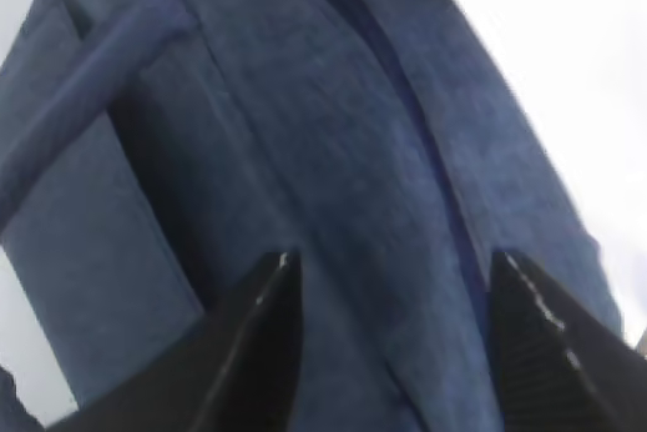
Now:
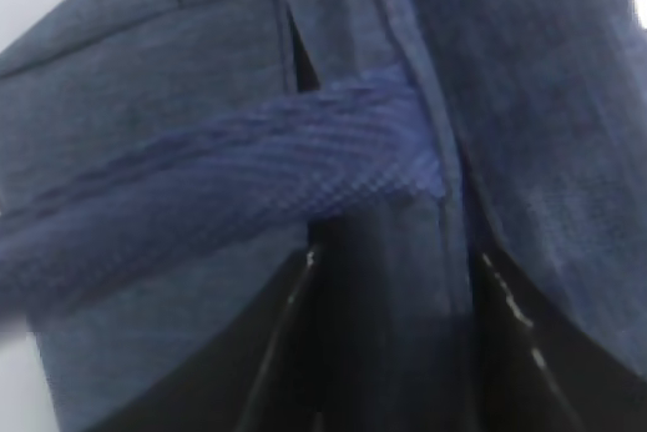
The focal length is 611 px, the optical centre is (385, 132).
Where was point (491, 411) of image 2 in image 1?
on the gripper
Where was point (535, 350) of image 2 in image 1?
on the gripper
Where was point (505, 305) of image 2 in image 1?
on the gripper
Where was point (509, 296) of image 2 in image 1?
on the gripper
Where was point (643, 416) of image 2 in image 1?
on the gripper
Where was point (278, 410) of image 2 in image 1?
on the gripper
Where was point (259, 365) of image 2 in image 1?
on the gripper
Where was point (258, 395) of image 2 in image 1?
on the gripper
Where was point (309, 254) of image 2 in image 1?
on the gripper
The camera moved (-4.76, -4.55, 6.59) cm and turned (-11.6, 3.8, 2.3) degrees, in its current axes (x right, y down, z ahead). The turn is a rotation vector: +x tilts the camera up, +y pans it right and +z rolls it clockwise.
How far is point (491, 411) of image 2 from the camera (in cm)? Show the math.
In image 1: it moves with the camera, so can't triangulate
Depth ~ 9.9 cm
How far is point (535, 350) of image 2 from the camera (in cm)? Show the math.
In image 1: it moves with the camera, so can't triangulate
Depth ~ 8.1 cm
